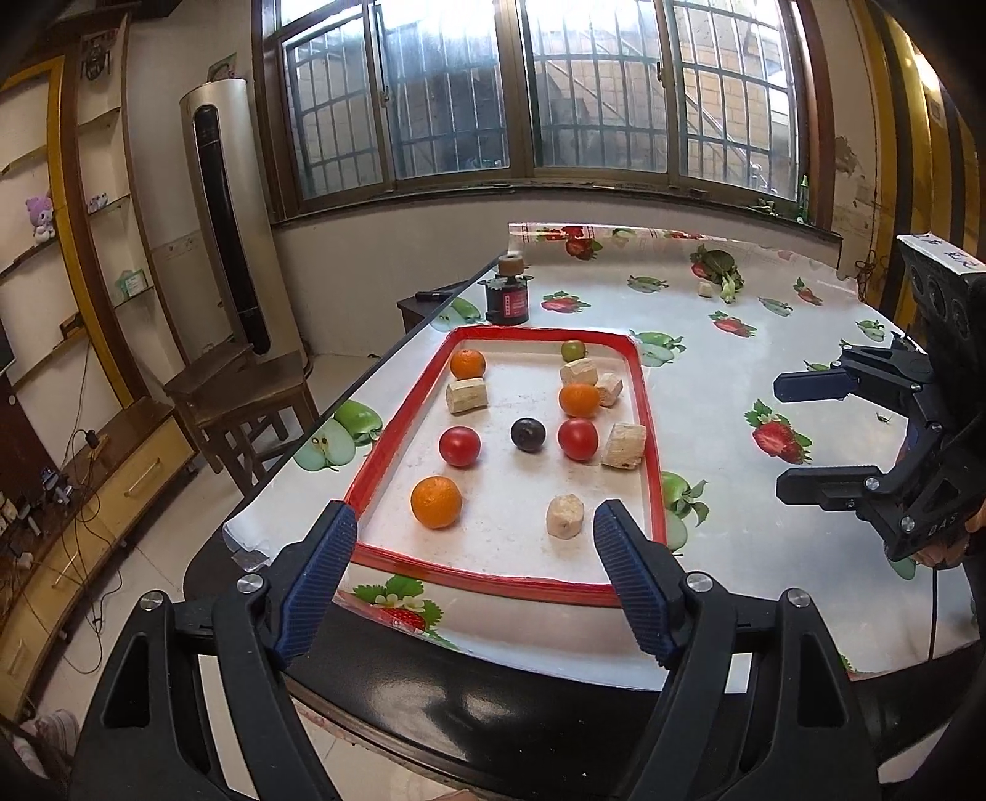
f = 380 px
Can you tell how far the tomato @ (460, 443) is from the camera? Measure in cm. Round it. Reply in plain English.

The tomato @ (460, 443) appears at a camera distance of 28 centimeters.

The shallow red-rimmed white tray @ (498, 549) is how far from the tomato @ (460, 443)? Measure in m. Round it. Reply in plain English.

The segment joining the tomato @ (460, 443) and the shallow red-rimmed white tray @ (498, 549) has a length of 0.09 meters.

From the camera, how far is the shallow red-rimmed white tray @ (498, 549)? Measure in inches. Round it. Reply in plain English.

From where the picture was taken, the shallow red-rimmed white tray @ (498, 549) is about 9 inches away.

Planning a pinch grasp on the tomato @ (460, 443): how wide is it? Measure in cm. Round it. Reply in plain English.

The span of the tomato @ (460, 443) from edge to edge is 3 centimeters.

